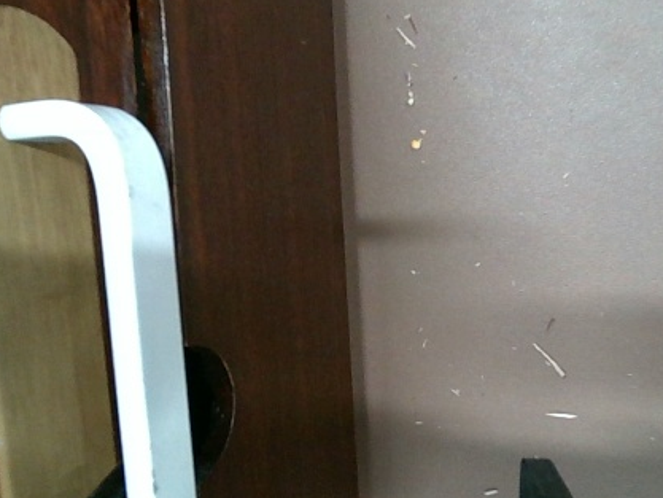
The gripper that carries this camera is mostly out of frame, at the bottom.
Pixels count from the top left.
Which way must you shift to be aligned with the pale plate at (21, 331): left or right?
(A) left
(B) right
A
